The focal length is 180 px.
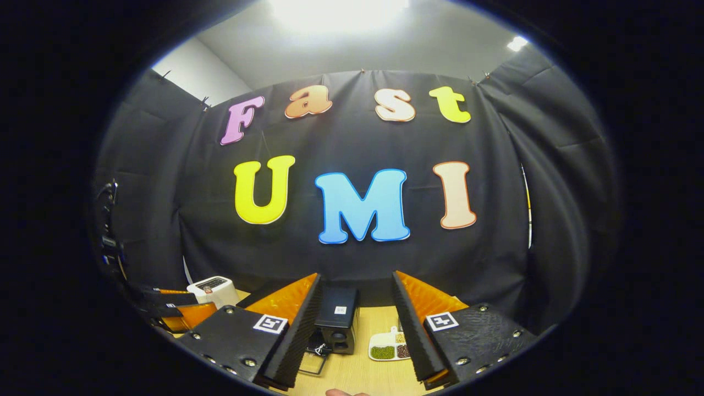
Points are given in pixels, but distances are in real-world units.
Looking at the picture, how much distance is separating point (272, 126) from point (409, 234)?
0.797 metres

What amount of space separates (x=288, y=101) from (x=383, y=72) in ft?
1.730

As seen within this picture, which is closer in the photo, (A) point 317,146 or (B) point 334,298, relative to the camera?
(B) point 334,298

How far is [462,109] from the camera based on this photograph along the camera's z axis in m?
0.604

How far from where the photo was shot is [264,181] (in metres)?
0.676

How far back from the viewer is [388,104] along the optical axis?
0.655 m

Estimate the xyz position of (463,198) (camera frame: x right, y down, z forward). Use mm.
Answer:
(434, -13, 591)

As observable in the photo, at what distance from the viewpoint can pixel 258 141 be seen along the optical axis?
2.269 feet

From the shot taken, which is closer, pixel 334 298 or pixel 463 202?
pixel 334 298

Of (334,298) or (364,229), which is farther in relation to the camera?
(364,229)

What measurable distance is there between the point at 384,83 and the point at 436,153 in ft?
1.576

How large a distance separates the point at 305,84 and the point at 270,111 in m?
0.258

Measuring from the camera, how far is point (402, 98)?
65.0 centimetres

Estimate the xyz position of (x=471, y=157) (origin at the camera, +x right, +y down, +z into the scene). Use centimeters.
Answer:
(49.9, -21.0, 59.3)

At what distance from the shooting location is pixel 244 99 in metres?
0.728

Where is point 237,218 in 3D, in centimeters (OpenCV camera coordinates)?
(-52.5, 8.7, 67.2)

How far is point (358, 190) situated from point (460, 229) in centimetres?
43.7

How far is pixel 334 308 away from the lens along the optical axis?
401 millimetres

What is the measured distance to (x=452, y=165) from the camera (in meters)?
0.604

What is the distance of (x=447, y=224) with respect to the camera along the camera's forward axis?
0.596 metres

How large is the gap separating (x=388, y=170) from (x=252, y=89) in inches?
90.38
